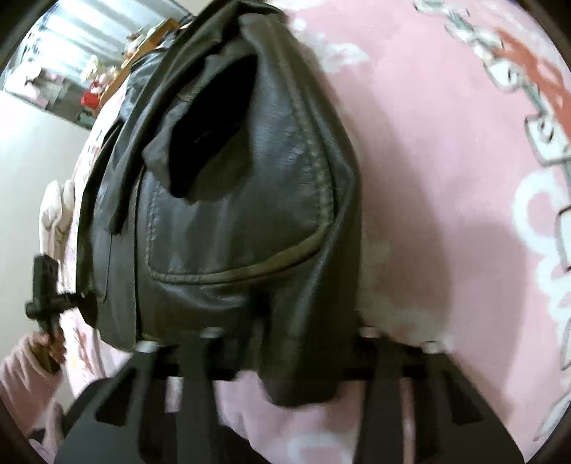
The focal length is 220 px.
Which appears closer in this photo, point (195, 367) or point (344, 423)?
point (195, 367)

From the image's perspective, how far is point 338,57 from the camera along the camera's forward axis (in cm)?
13.3

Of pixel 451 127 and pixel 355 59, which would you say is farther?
pixel 355 59

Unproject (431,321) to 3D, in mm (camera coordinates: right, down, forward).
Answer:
(71, 41, 86)

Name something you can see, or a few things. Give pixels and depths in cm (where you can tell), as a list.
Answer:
- white wall [29, 150]
- mirror [71, 54]
- pink blanket [446, 178]: 9.3 cm

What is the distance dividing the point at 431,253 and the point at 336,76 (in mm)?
137

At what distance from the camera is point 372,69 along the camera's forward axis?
120 mm

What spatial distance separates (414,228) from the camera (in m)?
0.10

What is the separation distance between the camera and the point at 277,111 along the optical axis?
9.1 cm

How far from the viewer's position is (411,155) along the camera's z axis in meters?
0.10

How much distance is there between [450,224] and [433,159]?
37 millimetres

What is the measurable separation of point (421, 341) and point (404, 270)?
38 mm

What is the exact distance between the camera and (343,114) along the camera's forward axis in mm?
124

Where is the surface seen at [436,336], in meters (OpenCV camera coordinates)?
(0.074, 0.049, 0.083)

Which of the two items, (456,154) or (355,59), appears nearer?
(456,154)

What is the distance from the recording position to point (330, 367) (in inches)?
2.86

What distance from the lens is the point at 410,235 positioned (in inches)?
3.87

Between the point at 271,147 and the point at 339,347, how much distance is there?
0.09 metres
